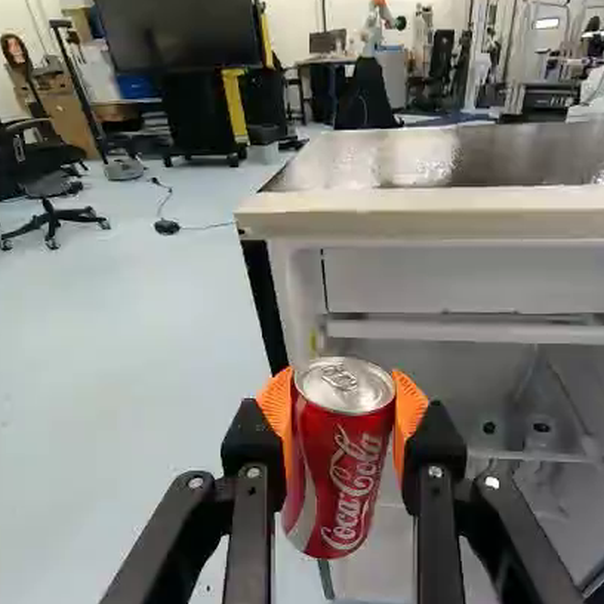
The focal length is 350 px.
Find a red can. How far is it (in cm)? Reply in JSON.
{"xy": [344, 397], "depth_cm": 17.4}
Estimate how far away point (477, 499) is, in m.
0.122
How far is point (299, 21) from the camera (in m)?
5.531
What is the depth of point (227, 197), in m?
3.094
